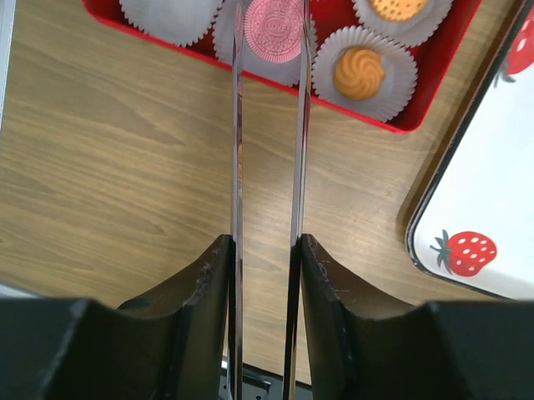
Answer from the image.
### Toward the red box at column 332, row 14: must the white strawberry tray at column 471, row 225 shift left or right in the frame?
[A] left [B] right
A

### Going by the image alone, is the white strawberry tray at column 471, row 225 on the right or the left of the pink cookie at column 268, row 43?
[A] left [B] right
B

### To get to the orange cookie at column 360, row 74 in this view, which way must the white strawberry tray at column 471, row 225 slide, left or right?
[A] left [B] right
A

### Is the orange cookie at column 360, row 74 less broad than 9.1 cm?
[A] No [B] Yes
B

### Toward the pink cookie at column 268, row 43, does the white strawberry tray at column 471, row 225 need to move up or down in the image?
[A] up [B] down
A

